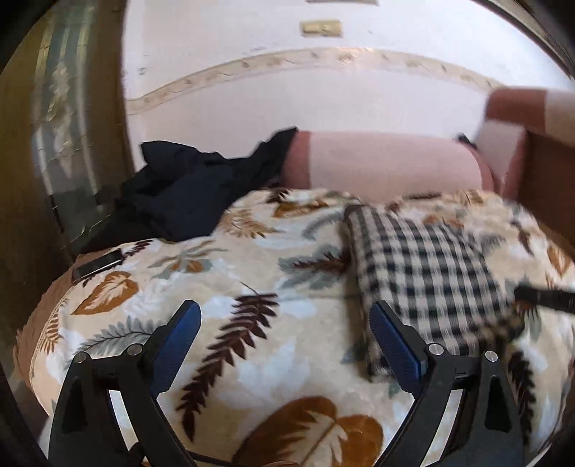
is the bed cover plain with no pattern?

No, the bed cover is printed with leaves.

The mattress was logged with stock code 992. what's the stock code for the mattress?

The mattress's stock code is 992.

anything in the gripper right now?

No, it looks empty

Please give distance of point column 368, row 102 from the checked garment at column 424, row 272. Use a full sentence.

A straight line from point column 368, row 102 to the checked garment at column 424, row 272 would be 0.827m long.

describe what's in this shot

Two open gripper fingers are over a bed with a leaf-print cover, with a couple of pieces of clothing and a flat black device lying on it.

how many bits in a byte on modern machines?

8 bits

